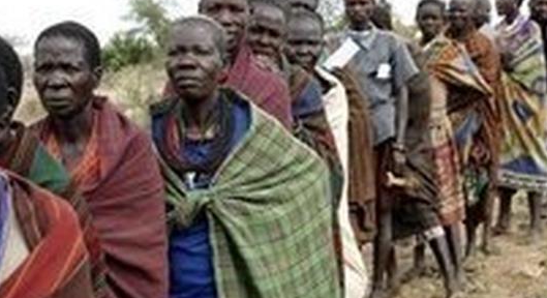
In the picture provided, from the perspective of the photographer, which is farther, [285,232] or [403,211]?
[403,211]

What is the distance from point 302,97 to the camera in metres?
4.90

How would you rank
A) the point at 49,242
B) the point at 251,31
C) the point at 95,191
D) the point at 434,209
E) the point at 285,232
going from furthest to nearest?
the point at 434,209 → the point at 251,31 → the point at 285,232 → the point at 95,191 → the point at 49,242

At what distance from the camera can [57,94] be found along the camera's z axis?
350 cm

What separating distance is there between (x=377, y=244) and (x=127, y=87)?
10.1 metres

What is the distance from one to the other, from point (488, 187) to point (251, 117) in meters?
4.29

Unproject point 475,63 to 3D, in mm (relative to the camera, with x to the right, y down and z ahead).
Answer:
(1125, -476, 7753)

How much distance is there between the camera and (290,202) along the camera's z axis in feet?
13.2

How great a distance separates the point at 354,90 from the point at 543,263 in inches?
97.6

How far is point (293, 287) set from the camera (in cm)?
405

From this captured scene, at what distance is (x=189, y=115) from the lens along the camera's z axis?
3965 millimetres

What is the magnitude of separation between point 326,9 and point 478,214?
9743 millimetres

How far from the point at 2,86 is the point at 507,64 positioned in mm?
5955

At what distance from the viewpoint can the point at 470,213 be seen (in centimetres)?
817

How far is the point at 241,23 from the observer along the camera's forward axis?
4594 millimetres

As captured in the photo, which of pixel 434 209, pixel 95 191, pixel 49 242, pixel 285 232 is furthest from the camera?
pixel 434 209

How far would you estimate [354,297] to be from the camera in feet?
16.8

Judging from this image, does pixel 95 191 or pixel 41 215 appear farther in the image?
pixel 95 191

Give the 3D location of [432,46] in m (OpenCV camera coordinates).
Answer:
(0.87, -0.56, 7.58)

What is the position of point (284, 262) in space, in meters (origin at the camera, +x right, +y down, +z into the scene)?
(0.03, 0.33, 4.01)

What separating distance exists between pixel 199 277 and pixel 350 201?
82.9 inches

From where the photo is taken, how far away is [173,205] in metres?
3.79
